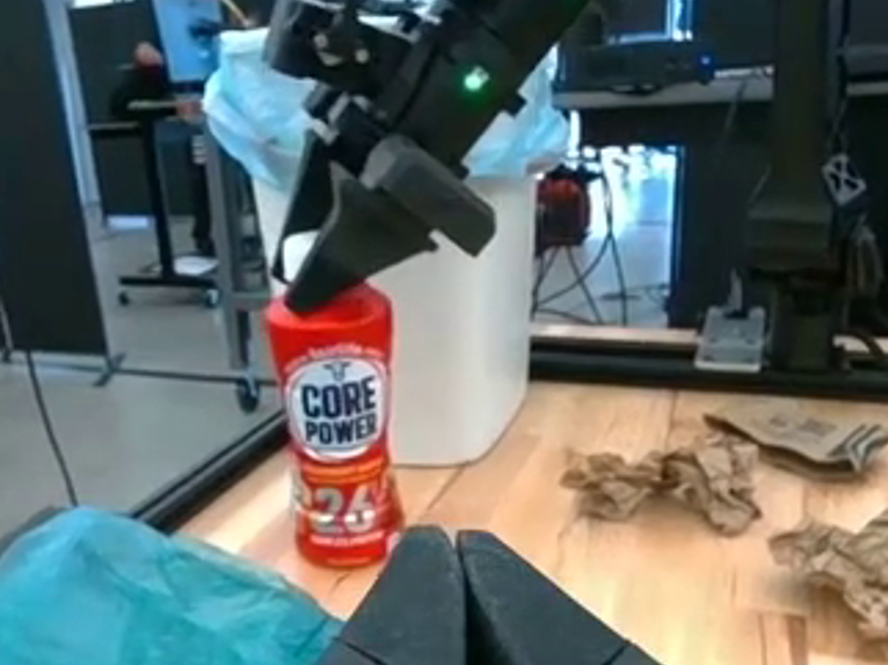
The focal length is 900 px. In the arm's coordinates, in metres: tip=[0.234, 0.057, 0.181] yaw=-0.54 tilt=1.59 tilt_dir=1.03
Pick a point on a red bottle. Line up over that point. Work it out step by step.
Red bottle: pixel (335, 431)
Where the gripper would land: below the image
Gap right in the image ≈ -0.048 m
Gap up in the image ≈ 0.342 m
Image right, in the arm's axes = (cos(yaw), sin(yaw)) = (cos(-0.54), sin(-0.54)) = (0.858, -0.514)
Image up, in the arm's axes = (-sin(yaw), cos(yaw)) = (0.514, 0.858)
Move = gap right * image right + gap up * image up = -0.048 * (0.858, -0.514) + 0.342 * (0.514, 0.858) = (0.135, 0.318) m
Target = tip + move = (0.234, 0.057) + (0.135, 0.318) = (0.369, 0.375) m
Length of the move = sqrt(0.135^2 + 0.318^2) = 0.345 m
Lined up before moving (within 0.02 m)? 0.345 >= 0.02, so no
